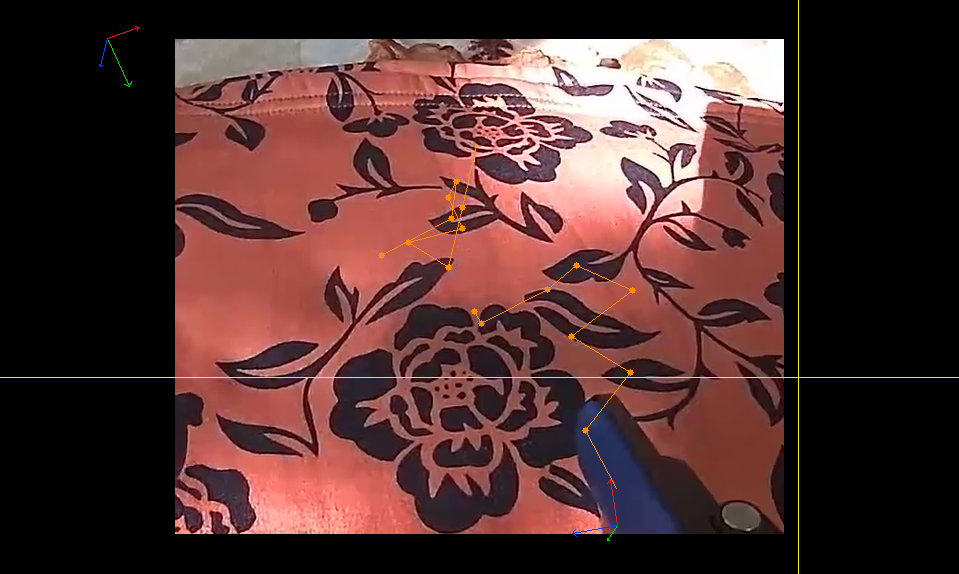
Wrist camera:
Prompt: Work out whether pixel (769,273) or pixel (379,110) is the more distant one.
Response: pixel (379,110)

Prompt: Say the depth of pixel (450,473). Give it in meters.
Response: approx. 0.16 m

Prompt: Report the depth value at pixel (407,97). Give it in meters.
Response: approx. 0.26 m

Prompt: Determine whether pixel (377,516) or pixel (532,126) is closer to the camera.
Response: pixel (377,516)

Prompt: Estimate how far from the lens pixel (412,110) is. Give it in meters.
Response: approx. 0.26 m

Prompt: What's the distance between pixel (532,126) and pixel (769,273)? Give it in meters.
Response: approx. 0.13 m

